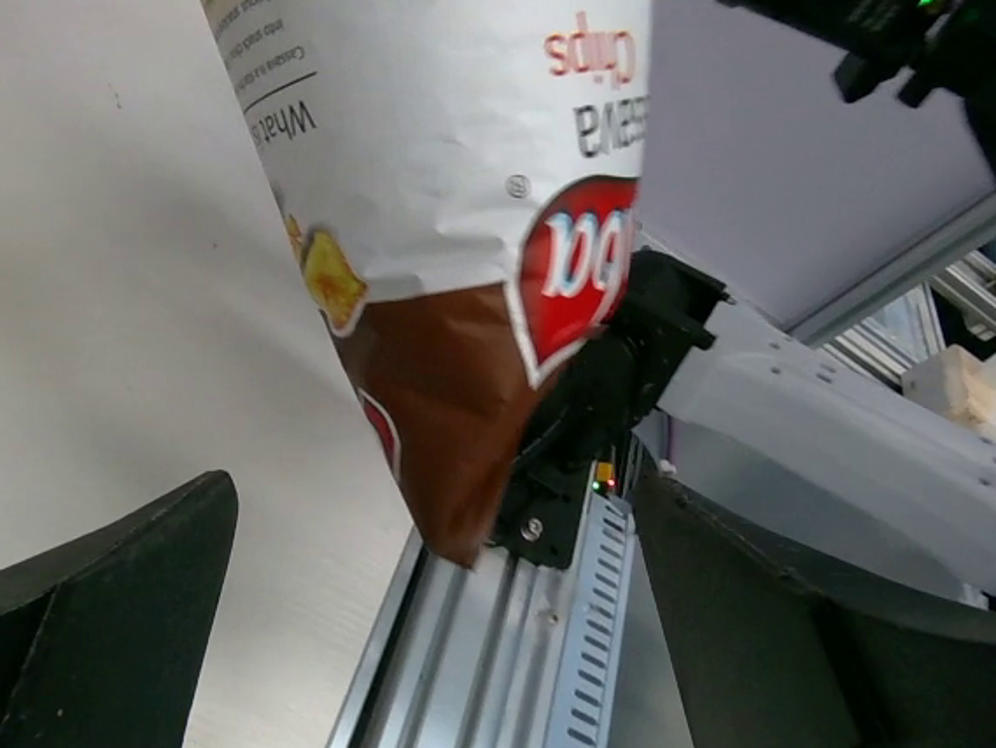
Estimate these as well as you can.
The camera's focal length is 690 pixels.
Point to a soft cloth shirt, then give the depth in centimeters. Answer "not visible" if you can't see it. not visible
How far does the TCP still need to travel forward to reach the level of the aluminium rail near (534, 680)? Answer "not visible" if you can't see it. 4.9 cm
